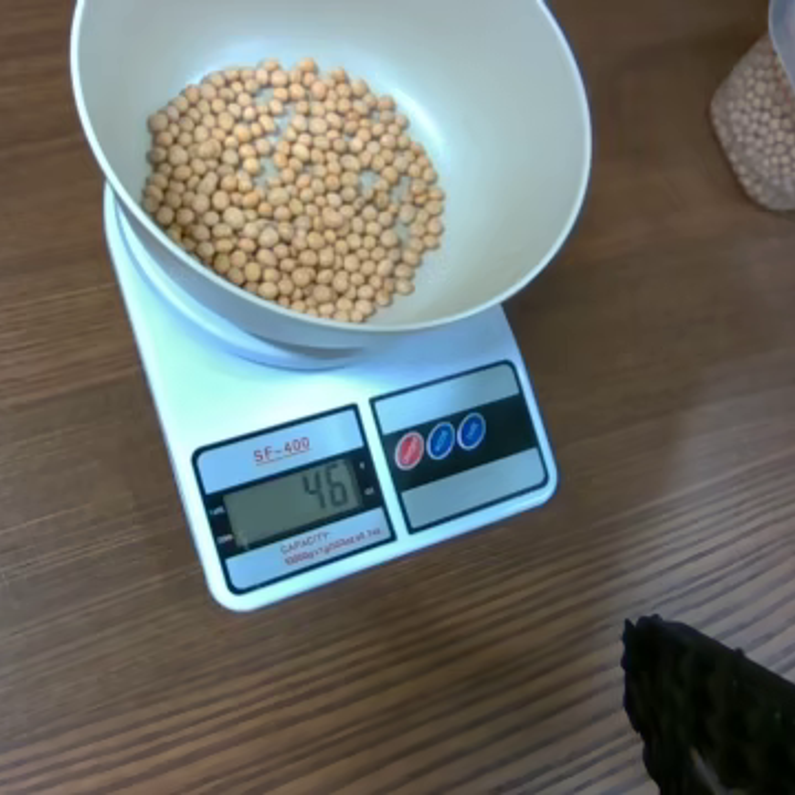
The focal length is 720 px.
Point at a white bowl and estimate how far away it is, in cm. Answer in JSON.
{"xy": [473, 67], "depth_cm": 27.5}
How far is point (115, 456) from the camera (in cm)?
27.6
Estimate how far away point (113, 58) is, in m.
0.228
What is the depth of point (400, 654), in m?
0.281
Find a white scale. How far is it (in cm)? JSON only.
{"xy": [350, 460], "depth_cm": 27.7}
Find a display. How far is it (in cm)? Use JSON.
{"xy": [312, 495], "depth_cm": 27.1}
